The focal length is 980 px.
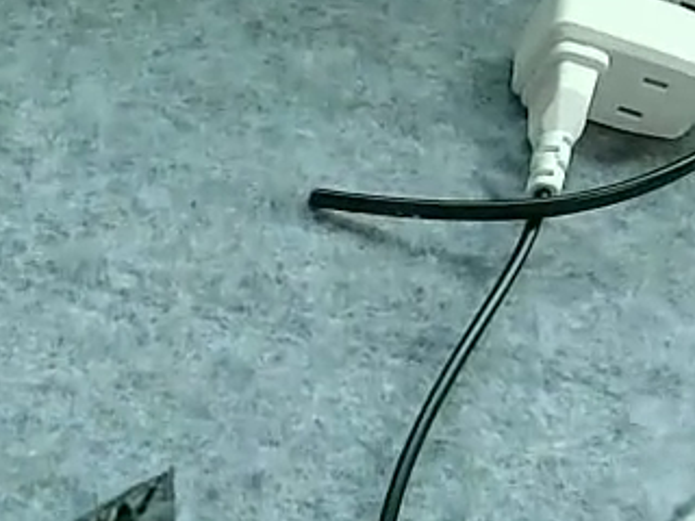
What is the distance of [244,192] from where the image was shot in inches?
9.30

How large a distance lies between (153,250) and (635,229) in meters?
0.121

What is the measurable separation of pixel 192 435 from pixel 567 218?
0.371ft

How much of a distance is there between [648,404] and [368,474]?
6.9cm

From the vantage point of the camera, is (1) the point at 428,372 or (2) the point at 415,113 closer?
(1) the point at 428,372

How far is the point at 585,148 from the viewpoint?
271mm

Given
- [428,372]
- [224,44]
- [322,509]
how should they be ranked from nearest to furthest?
[322,509], [428,372], [224,44]

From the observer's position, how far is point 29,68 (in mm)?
242

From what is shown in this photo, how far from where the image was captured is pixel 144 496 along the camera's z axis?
0.390ft

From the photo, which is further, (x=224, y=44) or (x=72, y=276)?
(x=224, y=44)

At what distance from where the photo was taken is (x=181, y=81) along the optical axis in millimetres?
251

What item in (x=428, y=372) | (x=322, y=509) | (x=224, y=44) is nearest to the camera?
(x=322, y=509)

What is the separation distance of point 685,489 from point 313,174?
0.111m

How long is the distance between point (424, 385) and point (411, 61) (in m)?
0.098

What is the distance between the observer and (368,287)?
22.9cm

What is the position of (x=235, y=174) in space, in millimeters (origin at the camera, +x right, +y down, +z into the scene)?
(-27, -21, 239)

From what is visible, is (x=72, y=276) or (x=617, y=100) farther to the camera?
(x=617, y=100)

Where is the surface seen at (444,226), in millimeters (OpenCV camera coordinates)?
(23, -8, 244)

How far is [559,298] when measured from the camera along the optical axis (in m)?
0.240

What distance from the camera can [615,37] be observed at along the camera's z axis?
9.94 inches

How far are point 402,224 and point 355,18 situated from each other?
2.72 inches

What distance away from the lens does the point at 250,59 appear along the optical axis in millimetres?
261

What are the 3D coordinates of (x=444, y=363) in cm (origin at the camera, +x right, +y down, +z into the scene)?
(2.2, 2.3, 22.3)
